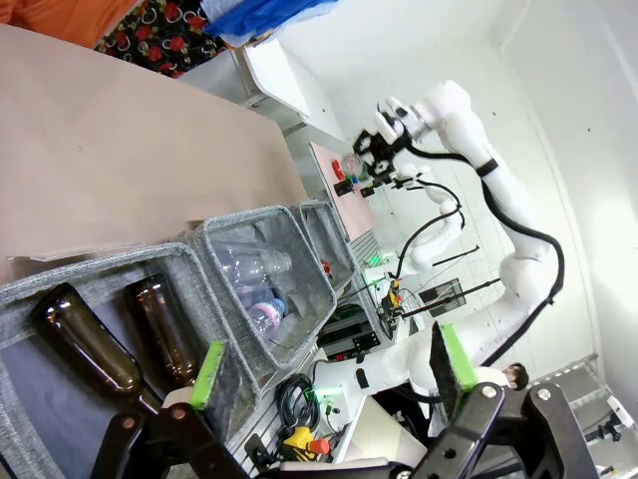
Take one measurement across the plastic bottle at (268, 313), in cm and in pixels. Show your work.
Physical size ≈ 4.6 cm
Edges: (263, 302), (276, 328)
Apparent size = sqrt((276 - 263)^2 + (328 - 302)^2) = 29 px
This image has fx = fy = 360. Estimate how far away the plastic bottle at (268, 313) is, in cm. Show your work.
Distance = focal length * physical size / apparent size = 360 * 4.6 / 29 = 57.1 cm
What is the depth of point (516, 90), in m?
2.87
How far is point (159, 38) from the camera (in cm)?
92.0
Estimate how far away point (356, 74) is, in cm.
319.1
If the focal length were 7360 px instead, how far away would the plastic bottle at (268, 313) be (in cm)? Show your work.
Distance = focal length * physical size / apparent size = 7360 * 4.6 / 29 = 1167.4 cm
